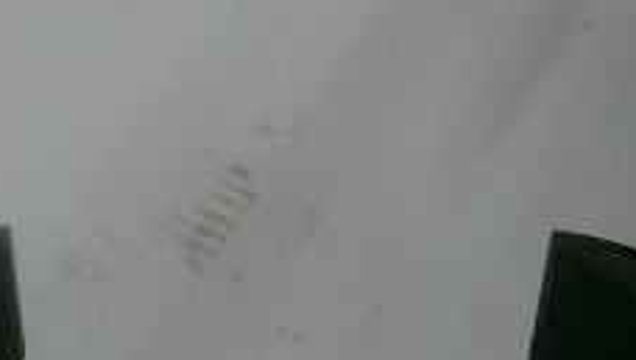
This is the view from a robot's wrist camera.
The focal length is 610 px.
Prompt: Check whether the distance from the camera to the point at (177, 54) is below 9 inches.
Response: No

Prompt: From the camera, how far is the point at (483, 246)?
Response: Approx. 15.6 inches

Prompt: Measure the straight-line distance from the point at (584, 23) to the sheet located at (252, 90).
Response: Approx. 9.0 inches

